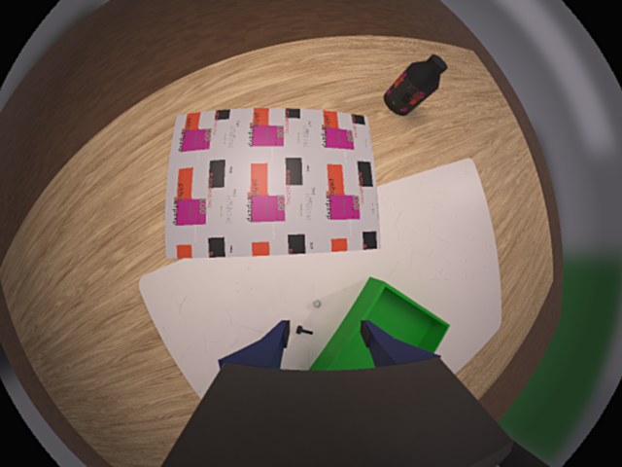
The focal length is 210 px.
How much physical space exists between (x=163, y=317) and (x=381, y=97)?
491 millimetres

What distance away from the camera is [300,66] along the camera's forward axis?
0.283m

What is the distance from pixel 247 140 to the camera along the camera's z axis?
0.261 m

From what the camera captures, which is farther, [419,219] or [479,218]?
[479,218]

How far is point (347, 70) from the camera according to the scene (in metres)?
0.299

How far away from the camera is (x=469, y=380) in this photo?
34.4 centimetres

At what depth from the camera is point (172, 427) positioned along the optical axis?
0.700 feet

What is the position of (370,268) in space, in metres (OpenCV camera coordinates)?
(0.084, 0.049, 0.289)

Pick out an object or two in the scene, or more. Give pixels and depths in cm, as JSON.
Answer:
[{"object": "tray", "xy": [386, 318], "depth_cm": 28.9}, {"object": "bottle", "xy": [415, 85], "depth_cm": 23.4}, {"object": "bolt", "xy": [300, 329], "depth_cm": 25.6}]

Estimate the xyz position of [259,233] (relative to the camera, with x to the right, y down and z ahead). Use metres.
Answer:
(-0.065, 0.001, 0.261)

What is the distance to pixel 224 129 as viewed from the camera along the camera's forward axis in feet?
0.837

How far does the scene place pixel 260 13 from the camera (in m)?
1.032

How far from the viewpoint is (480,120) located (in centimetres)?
37.5

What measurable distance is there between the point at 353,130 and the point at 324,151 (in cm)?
6.2

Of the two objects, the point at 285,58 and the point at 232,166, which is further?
the point at 285,58

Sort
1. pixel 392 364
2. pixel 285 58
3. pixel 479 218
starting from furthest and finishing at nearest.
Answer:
pixel 479 218 > pixel 285 58 > pixel 392 364

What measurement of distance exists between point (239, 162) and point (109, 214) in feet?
0.731

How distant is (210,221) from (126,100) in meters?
1.522
